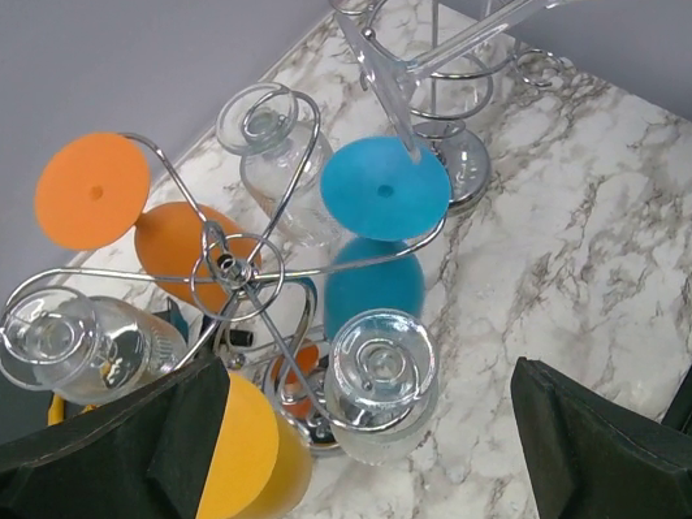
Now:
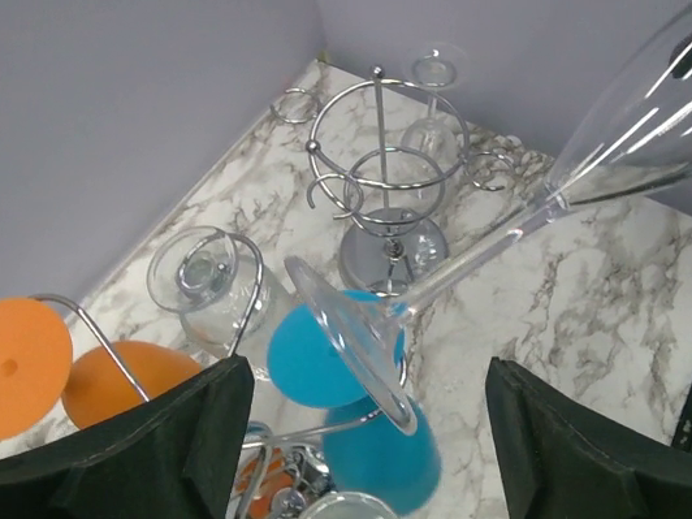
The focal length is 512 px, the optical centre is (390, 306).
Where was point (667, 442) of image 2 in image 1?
[689, 363]
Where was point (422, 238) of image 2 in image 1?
[464, 155]
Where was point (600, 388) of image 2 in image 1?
[628, 305]
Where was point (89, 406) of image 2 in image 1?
[154, 252]
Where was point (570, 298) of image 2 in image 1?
[607, 219]
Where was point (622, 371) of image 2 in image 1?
[652, 291]
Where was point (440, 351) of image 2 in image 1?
[474, 260]
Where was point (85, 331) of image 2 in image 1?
hidden
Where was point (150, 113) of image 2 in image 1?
[209, 12]
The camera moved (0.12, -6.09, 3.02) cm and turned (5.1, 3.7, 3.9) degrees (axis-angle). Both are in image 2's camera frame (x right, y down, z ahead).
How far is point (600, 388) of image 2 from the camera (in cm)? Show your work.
In image 1: (628, 305)
Lens distortion: small
Without the rotation = (628, 305) rotated by (-5.1, -3.7, -3.9) degrees = (590, 335)
Parallax in y = 335 - 388 = -53 px
Pixels from centre = 335 - 306 = 29 px
Depth = (focal length * move down - pixels from centre * move ahead) / parallax = (512 * (-6.09) - 29 * 3.02) / (-53) = (-3118.08 - 87.58) / (-53) = -3205.66 / (-53) = 60.5 cm
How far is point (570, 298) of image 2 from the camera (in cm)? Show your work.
In image 1: (607, 219)
Lens distortion: small
Without the rotation = (607, 219) rotated by (-5.1, -3.7, -3.9) degrees = (562, 254)
Parallax in y = 254 - 298 = -44 px
Pixels from centre = 254 - 306 = -52 px
Depth = (focal length * move down - pixels from centre * move ahead) / parallax = (512 * (-6.09) - (-52) * 3.02) / (-44) = (-3118.08 - (-157.04)) / (-44) = -2961.04 / (-44) = 67.3 cm
